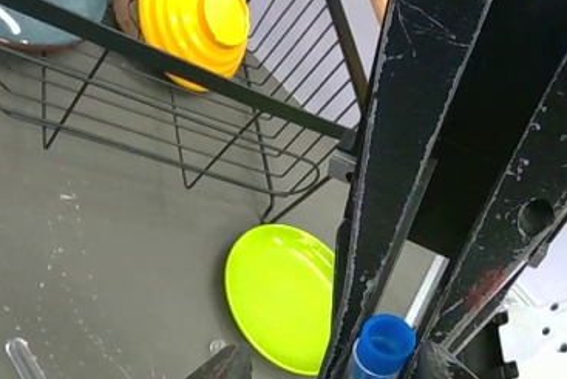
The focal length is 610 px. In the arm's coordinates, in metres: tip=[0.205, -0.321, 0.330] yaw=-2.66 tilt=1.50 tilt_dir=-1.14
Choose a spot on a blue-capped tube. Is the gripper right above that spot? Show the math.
Blue-capped tube: at (387, 342)
Going straight down, the gripper lands at: (331, 358)
Error right in the picture: about 0.008 m
Error up in the picture: about 0.003 m
Picture right, in the arm's axes = (cos(yaw), sin(yaw)) = (cos(-2.66), sin(-2.66)) = (-0.886, -0.463)
Picture up, in the arm's axes = (-sin(yaw), cos(yaw)) = (0.463, -0.886)
Move = error right * picture right + error up * picture up = 0.008 * (-0.886, -0.463) + 0.003 * (0.463, -0.886) = (-0.006, -0.006) m
Goal = tip + move = (0.205, -0.321) + (-0.006, -0.006) = (0.199, -0.327) m
Length of the move = sqrt((-0.006)^2 + (-0.006)^2) = 0.008 m
Lined up (within 0.02 m)? 0.008 < 0.02, so yes
